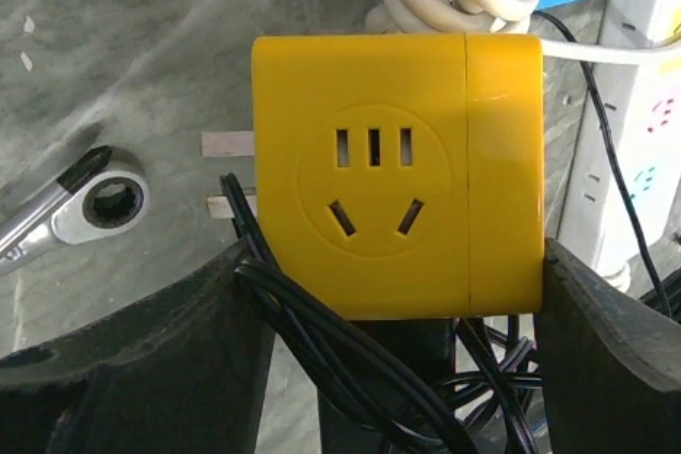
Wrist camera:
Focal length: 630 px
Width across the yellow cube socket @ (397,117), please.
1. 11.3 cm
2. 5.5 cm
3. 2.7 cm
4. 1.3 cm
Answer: 2
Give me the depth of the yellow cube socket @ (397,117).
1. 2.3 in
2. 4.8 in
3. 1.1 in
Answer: 2
